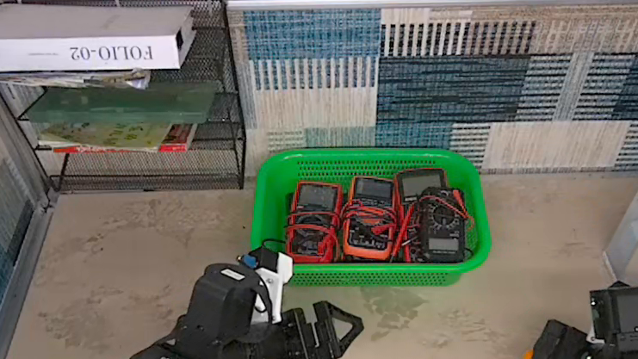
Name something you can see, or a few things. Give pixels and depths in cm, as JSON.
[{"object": "red multimeter tilted left", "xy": [316, 209], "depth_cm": 108.3}, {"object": "red ANENG multimeter", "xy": [415, 183], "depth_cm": 108.5}, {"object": "black wire shelf rack", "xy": [221, 151], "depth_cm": 103.4}, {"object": "green book on shelf", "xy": [90, 116], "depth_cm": 95.5}]
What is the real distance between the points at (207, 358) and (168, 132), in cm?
52.1
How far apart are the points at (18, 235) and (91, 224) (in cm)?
13.8
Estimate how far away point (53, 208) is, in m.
1.229
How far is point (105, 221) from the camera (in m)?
1.181
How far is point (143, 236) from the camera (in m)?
1.159
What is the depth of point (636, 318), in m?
0.731
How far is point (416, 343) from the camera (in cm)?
101.8
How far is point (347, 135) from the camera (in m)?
1.195
